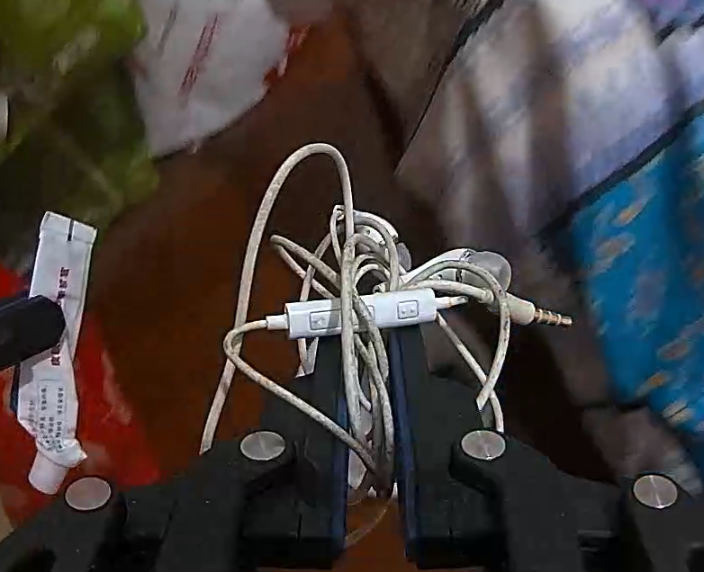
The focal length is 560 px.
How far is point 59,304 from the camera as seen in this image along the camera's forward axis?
183mm

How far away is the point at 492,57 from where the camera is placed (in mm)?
275

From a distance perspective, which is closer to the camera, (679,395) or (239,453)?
(239,453)

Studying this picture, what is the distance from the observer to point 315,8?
0.540m

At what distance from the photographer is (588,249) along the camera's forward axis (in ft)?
0.908

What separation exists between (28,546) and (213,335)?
741mm

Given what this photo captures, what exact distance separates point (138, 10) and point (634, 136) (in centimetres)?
53.8

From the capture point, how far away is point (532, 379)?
2.126 ft

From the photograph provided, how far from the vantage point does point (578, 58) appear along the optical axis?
0.801 feet

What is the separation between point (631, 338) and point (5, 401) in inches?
22.39

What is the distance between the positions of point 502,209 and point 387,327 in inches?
9.05

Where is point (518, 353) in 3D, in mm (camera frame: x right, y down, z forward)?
(203, 87, 662)

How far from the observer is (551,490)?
0.233 ft

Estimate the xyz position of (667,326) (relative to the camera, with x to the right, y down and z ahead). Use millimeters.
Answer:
(165, 26, 259)

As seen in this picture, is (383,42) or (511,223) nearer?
(511,223)

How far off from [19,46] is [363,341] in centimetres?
56.7

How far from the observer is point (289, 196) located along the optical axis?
827 millimetres

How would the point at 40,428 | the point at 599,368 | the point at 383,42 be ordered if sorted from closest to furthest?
the point at 40,428 → the point at 599,368 → the point at 383,42

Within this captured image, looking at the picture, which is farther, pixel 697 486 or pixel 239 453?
pixel 697 486

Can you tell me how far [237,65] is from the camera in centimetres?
81.8

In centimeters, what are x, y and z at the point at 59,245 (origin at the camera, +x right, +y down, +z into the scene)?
(-10.5, -1.2, 18.0)

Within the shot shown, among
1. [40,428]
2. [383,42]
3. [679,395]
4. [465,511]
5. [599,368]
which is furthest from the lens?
[383,42]

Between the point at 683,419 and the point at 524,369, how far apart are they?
40.1cm
